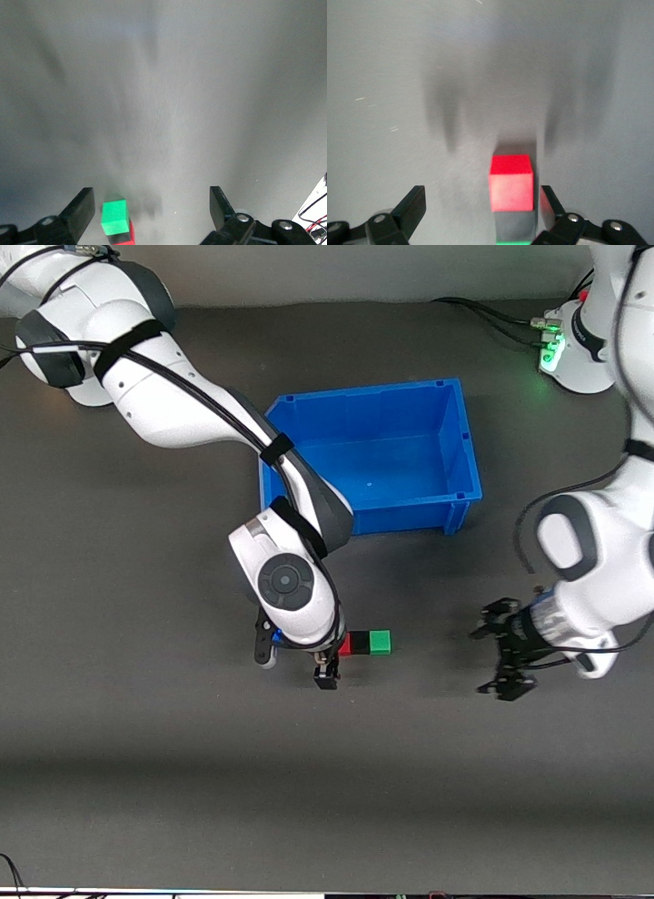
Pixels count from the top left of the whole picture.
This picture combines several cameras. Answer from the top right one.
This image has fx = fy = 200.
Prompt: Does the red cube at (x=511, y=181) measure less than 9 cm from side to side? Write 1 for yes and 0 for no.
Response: 1

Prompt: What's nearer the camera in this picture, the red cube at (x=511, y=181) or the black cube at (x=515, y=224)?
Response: red cube

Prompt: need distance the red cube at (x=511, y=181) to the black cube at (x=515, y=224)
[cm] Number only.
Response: 8.4

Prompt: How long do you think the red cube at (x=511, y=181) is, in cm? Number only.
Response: 5.0

